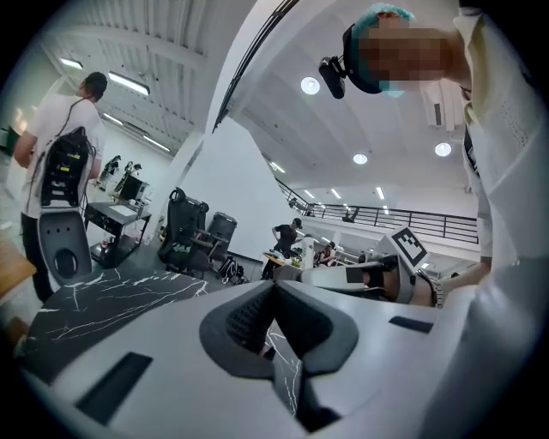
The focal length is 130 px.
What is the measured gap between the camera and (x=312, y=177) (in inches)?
289.56

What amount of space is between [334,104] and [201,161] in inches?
194.34

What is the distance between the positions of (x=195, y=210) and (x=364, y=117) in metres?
6.159

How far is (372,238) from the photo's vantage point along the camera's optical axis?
454.6 cm

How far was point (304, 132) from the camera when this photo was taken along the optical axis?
5.406 m

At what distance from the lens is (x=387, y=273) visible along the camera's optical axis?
0.151 metres

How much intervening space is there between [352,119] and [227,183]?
5.130m

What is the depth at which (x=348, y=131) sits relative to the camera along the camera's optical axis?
4.361m

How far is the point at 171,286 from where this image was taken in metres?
0.415

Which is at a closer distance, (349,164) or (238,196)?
(238,196)

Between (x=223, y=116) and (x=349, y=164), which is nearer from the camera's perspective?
(x=223, y=116)

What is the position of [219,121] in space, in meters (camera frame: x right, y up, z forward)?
(-1.732, 3.046, 3.351)

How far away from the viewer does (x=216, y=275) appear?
213.0cm

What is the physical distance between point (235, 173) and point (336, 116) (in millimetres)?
4444

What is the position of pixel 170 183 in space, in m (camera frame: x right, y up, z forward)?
(-2.024, 0.663, 2.092)

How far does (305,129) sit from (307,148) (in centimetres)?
112.2

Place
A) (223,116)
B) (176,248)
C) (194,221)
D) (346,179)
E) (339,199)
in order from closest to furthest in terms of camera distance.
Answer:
(176,248)
(194,221)
(223,116)
(346,179)
(339,199)

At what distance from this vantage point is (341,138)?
15.830 feet

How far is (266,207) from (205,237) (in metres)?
2.818

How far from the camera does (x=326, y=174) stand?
6941mm

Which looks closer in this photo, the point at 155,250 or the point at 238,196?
the point at 155,250

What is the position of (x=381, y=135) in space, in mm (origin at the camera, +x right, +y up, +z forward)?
(4172, 3207, 3700)

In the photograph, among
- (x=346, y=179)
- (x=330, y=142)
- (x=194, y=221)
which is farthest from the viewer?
(x=346, y=179)
